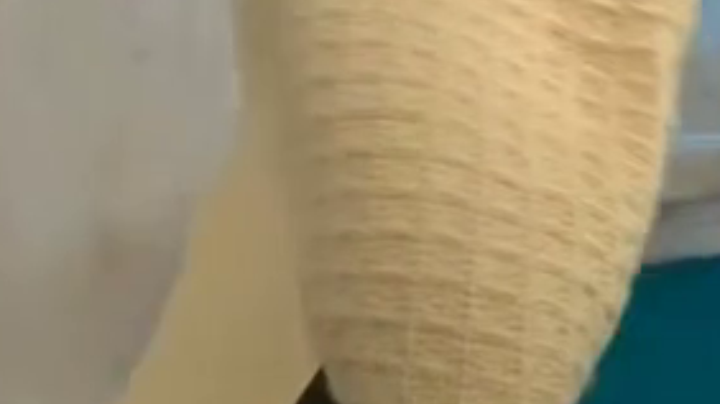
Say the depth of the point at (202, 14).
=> Measured from the camera, the point at (202, 14) is 0.319 metres away.
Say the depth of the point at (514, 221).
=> Measured from the camera, the point at (514, 221) is 0.068 metres away.
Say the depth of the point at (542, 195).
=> Measured from the camera, the point at (542, 195) is 0.070 metres away.
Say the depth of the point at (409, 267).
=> Measured from the camera, the point at (409, 267) is 0.067 metres away.
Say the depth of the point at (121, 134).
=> Measured from the camera, the point at (121, 134) is 0.304 metres away.
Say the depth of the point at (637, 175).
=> Measured from the camera, the point at (637, 175) is 0.079 metres away.
